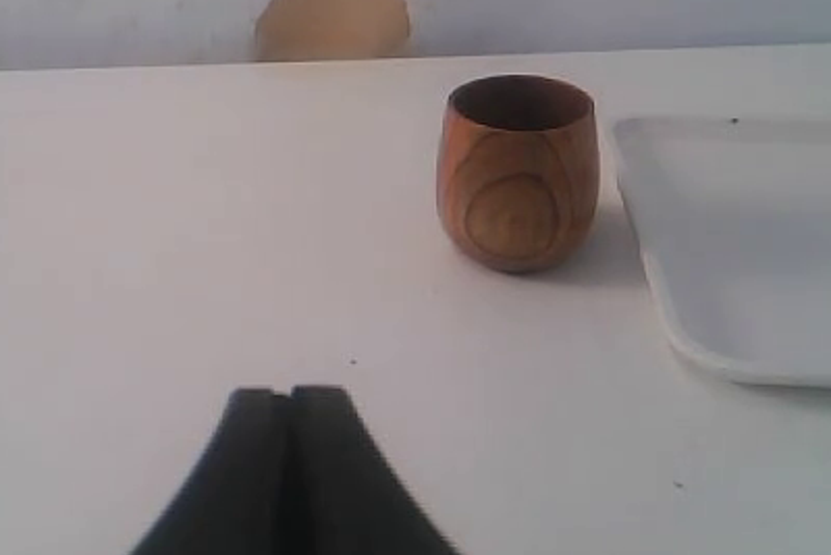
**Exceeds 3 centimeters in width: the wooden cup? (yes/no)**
yes

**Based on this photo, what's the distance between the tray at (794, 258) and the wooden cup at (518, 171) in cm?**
14.1

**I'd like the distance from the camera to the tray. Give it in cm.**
47.9

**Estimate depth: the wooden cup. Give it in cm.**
45.3

